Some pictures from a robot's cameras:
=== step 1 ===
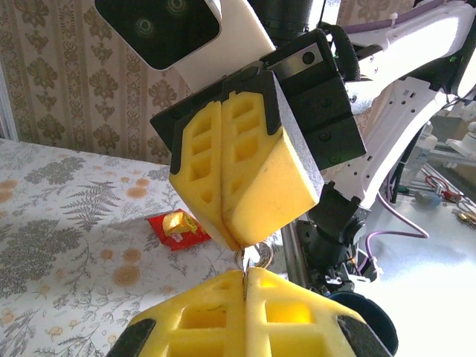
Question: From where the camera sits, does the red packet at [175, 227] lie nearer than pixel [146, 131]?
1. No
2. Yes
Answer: 2

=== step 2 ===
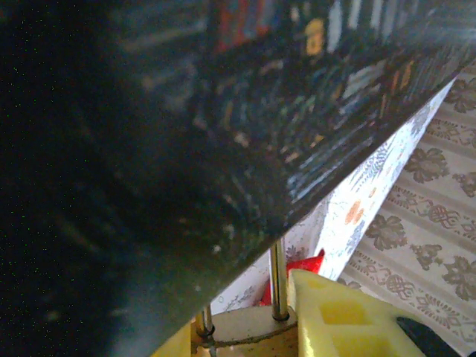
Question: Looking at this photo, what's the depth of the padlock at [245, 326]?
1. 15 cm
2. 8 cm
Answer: 2

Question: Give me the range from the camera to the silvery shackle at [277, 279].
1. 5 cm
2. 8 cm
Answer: 2

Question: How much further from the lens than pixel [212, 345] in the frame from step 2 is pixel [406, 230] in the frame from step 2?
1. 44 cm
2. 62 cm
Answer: 1

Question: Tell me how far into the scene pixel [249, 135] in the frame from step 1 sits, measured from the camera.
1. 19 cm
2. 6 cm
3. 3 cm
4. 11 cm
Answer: 4

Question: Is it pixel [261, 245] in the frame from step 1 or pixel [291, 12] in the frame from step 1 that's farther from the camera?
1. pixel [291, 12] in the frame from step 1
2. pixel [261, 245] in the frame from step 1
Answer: 2

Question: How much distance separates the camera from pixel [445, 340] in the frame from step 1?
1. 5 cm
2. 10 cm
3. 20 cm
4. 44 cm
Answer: 4

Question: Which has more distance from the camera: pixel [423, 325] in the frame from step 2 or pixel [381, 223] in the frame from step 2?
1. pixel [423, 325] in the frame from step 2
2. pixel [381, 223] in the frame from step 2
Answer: 2

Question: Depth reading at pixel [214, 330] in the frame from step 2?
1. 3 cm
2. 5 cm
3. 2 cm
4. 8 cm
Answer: 4

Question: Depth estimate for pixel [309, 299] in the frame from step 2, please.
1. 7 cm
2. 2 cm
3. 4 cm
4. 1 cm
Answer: 1

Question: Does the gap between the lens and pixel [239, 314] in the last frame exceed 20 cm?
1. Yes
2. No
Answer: 2

